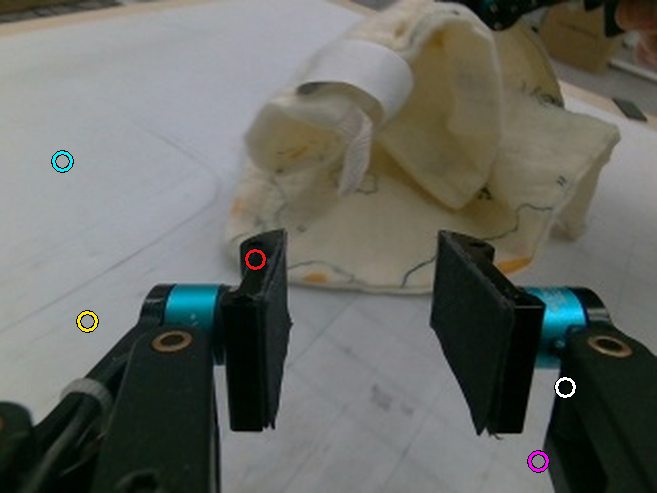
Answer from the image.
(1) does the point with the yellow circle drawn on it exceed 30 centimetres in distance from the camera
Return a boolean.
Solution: false
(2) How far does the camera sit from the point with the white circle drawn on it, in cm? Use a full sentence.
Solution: The camera is separated from the point with the white circle drawn on it by 7 centimetres.
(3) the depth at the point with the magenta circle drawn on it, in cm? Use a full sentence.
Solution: The distance between the camera and the point with the magenta circle drawn on it comes out to 15 centimetres.
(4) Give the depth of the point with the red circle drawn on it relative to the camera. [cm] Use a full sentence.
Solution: The distance from the camera to the point with the red circle drawn on it is 9 centimetres.
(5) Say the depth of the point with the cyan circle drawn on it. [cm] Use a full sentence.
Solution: From the viewpoint of this photo, the point with the cyan circle drawn on it is 22 centimetres away.
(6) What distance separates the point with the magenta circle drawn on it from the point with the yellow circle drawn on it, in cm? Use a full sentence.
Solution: The point with the yellow circle drawn on it lies at a distance from the point with the magenta circle drawn on it of about 16 centimetres.
